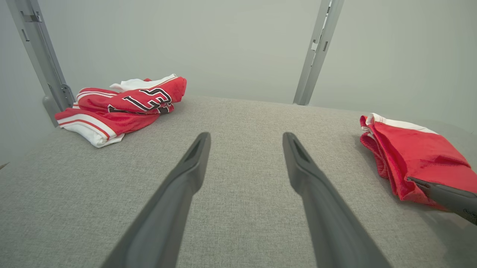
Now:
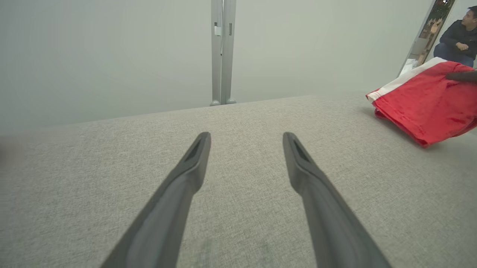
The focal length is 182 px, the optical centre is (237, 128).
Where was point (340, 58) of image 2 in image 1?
[432, 88]
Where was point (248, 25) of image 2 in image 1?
[342, 45]
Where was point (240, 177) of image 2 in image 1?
[324, 150]
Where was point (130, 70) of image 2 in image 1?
[239, 68]
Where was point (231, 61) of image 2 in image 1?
[318, 72]
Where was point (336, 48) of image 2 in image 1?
[430, 77]
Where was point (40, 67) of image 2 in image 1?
[185, 56]
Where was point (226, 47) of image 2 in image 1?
[317, 61]
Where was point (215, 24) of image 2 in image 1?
[313, 41]
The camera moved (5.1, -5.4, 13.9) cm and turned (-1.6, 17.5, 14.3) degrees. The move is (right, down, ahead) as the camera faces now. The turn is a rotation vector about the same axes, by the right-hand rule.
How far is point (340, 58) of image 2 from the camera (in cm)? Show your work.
In image 1: (432, 88)
Lens distortion: too large to triangulate
Depth by eye ≈ 82.0 cm
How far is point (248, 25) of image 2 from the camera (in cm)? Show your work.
In image 1: (342, 45)
Lens distortion: small
Corrected for the turn = (342, 45) rotated by (1.6, -17.5, -14.3) degrees = (257, 32)
Parallax in x = 257 - 248 = 9 px, too small to triangulate
Depth by eye ≈ 60.3 cm
